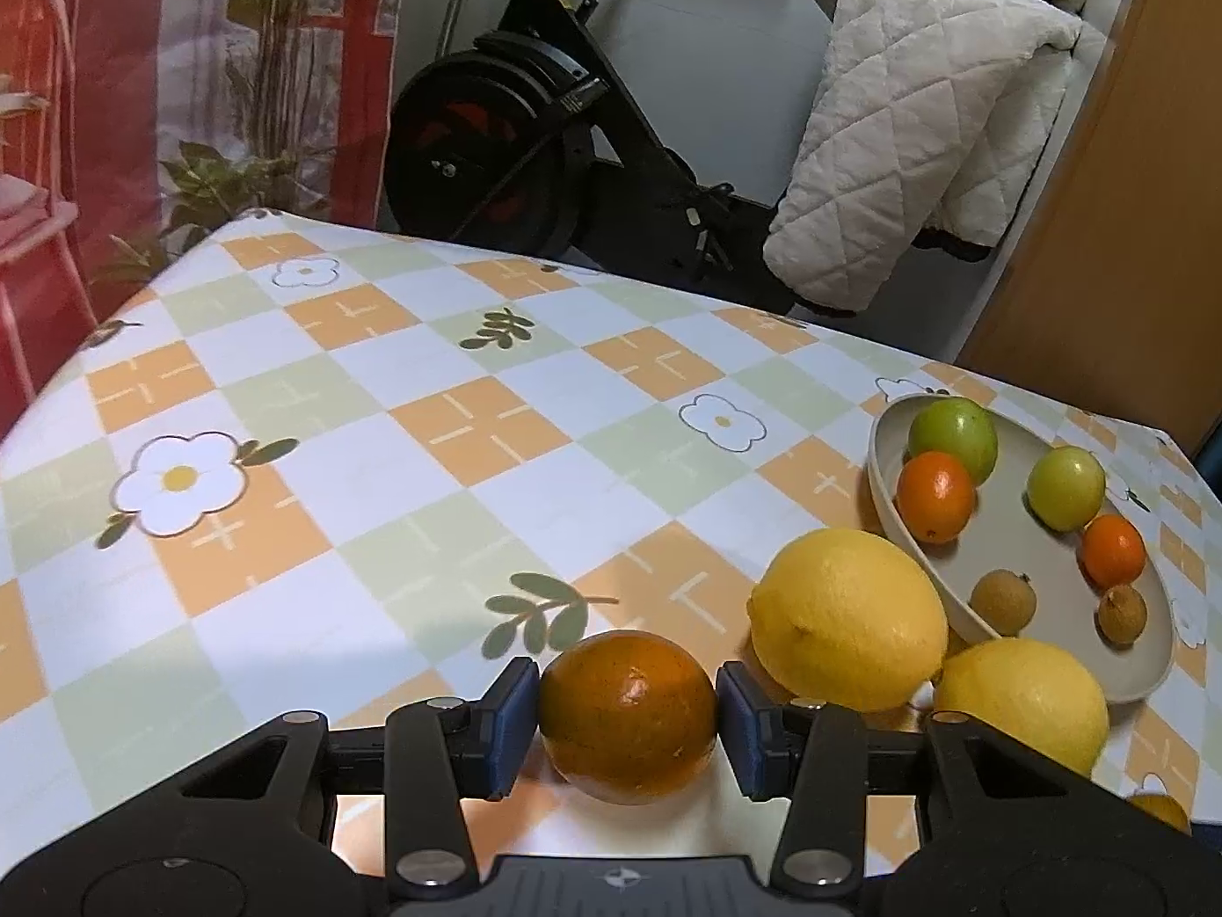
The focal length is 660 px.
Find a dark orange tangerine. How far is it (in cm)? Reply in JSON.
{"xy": [629, 715], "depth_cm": 13.4}
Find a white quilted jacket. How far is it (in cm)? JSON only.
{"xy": [912, 117], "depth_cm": 59.6}
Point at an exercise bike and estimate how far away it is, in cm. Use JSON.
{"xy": [549, 127], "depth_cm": 94.1}
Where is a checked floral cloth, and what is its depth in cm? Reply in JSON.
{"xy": [461, 425], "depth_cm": 26.2}
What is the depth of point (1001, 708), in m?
0.167
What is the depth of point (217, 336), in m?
0.268
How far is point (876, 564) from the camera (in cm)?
18.4
